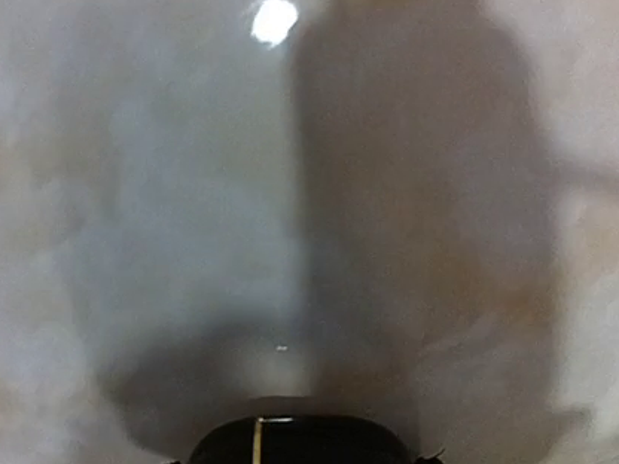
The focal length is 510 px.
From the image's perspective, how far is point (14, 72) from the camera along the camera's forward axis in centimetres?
7.8

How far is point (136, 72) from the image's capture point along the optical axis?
0.077m

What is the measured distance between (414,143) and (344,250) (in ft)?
0.069

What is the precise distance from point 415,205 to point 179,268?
42 millimetres

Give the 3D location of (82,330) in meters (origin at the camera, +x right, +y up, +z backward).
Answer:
(-0.045, -0.020, -0.092)

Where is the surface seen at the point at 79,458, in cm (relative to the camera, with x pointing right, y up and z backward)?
(-5.4, -5.4, -10.4)

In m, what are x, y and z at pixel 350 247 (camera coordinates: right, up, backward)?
(0.007, -0.003, -0.084)

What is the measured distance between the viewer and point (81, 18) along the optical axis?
0.244 ft

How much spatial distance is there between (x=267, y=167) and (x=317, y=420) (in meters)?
0.048

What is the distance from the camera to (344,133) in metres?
0.078

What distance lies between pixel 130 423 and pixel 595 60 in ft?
0.372

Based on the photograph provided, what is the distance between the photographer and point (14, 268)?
8.9 cm

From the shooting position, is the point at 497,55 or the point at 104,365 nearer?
the point at 497,55

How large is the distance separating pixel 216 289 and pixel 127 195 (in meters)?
0.023

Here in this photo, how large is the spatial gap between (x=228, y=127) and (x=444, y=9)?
0.127ft

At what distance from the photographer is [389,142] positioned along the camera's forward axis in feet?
0.256

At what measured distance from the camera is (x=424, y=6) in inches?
2.81

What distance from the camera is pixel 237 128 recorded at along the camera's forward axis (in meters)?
0.079

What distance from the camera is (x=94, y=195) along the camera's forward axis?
3.29 inches
